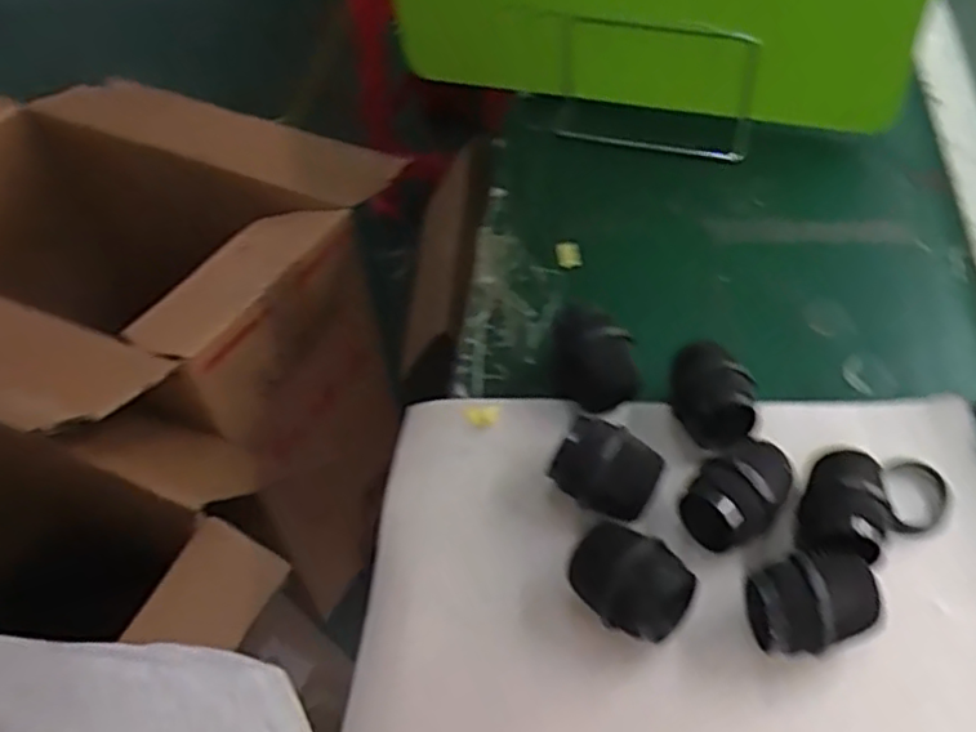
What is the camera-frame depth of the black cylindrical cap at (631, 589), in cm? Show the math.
Opposite edges: (572, 552), (688, 609)
Real size across the view ≈ 6.4 cm
Size in the image = sqrt((688 - 572)^2 + (609 - 552)^2) = 129 px
Focal length ≈ 790 px
Depth = focal length * real size / size in the image = 790 * 6.4 / 129 = 39.2 cm
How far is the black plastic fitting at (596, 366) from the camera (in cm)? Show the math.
Opposite edges: (592, 308), (592, 413)
Real size across the view ≈ 6.3 cm
Size in the image = 413 - 308 = 105 px
Depth = focal length * real size / size in the image = 790 * 6.3 / 105 = 47.4 cm
